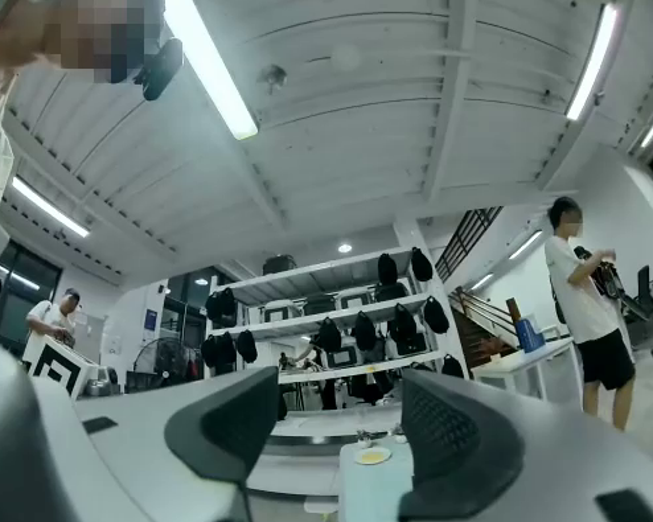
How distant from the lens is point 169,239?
101.93 inches

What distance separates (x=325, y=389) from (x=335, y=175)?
9.195 feet

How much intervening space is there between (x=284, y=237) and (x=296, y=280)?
1020mm

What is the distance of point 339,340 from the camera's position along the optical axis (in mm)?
1323

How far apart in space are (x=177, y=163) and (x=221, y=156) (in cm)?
47.1

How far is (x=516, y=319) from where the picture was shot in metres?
2.953

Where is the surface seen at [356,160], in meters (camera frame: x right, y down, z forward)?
(0.302, -1.056, 1.976)

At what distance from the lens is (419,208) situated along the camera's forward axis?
2.391 metres

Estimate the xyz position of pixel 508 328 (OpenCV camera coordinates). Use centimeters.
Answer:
(393.2, 141.3, 323.3)

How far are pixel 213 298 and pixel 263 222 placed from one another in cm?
129.2

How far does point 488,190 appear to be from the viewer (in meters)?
2.280

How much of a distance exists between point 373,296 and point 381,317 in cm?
20.3

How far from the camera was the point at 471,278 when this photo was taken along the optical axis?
17.342 ft

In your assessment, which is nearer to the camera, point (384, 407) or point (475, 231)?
point (384, 407)

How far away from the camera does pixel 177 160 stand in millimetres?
1628

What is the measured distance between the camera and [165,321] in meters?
4.268

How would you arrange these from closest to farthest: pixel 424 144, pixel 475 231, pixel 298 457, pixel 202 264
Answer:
pixel 298 457
pixel 424 144
pixel 202 264
pixel 475 231

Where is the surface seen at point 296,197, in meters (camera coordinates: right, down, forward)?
(-0.357, -0.759, 2.343)

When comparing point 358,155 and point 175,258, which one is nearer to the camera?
point 358,155

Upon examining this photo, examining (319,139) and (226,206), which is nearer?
(319,139)

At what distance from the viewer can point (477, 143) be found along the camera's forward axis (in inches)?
69.07

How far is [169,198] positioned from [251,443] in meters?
2.757

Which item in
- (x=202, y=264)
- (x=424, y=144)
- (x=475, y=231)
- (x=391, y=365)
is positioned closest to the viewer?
(x=391, y=365)
